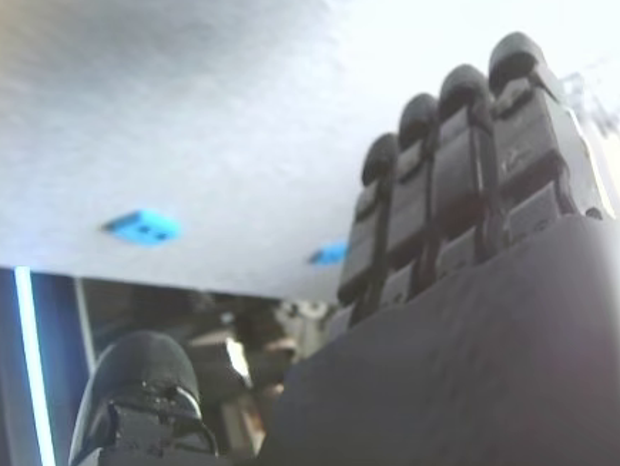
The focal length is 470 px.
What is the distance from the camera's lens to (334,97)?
281 mm

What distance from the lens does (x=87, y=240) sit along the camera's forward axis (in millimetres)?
354

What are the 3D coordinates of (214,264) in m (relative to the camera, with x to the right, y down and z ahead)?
(-0.094, 0.031, 0.490)

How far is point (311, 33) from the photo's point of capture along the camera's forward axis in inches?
8.97

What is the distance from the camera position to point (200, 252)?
446 mm

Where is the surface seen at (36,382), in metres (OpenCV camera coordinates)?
(-0.296, 0.164, 0.563)

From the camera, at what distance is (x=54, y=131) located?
0.242 m

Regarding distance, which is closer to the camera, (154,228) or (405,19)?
(405,19)

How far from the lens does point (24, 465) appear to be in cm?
50.7

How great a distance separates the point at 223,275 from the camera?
0.532 meters

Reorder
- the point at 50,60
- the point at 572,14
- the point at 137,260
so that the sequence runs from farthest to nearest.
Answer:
the point at 137,260
the point at 572,14
the point at 50,60

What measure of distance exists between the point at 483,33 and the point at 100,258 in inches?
12.57

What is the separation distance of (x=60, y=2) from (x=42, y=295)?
1.744 ft

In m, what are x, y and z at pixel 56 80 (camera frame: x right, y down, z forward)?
(-0.104, -0.064, 0.212)

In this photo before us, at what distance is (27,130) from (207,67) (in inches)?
3.38

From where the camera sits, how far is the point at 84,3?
0.182m

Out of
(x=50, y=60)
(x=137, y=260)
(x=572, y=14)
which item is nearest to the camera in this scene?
(x=50, y=60)

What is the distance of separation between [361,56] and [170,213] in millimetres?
183

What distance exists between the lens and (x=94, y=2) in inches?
7.20

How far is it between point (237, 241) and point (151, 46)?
10.13 inches

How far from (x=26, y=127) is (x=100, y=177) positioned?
0.058 metres

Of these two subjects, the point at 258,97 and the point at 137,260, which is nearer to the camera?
the point at 258,97
